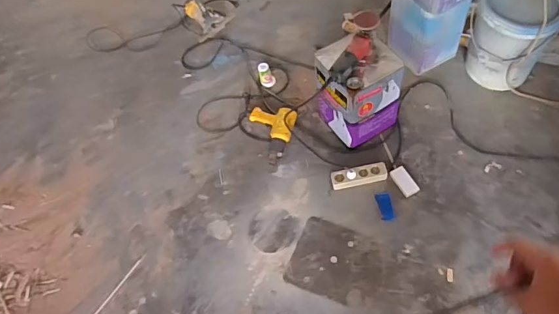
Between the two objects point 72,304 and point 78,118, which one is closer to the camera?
point 72,304

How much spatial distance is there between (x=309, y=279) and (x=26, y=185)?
3.658 feet

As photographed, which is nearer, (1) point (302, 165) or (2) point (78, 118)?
(1) point (302, 165)

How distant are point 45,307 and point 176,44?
1.15 metres

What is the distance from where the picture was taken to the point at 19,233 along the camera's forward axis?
5.411 ft

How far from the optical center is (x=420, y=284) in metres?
1.33

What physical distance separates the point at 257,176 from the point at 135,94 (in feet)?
2.34

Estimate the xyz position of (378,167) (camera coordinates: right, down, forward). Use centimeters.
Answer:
(36.1, 3.9, 153.0)

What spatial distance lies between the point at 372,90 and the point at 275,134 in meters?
0.43

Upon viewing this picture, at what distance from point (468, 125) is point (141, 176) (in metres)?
1.27

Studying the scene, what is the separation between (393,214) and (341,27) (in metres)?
0.97

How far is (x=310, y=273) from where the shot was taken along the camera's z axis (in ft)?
4.59

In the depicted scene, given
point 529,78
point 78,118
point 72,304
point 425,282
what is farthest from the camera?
point 78,118

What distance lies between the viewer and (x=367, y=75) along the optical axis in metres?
1.41

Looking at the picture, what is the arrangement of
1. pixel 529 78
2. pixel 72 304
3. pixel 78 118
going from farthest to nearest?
pixel 78 118, pixel 529 78, pixel 72 304

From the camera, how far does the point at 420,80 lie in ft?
5.72

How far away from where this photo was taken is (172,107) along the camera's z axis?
188.0cm

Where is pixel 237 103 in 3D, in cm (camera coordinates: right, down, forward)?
(-16.5, -22.5, 181.0)

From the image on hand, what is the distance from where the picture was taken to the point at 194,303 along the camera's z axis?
4.735 feet

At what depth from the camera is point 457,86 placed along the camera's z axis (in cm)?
173.9

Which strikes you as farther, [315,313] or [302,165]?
[302,165]

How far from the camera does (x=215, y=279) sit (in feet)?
4.83

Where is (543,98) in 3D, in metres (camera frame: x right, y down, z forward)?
(1.105, -0.241, 1.640)
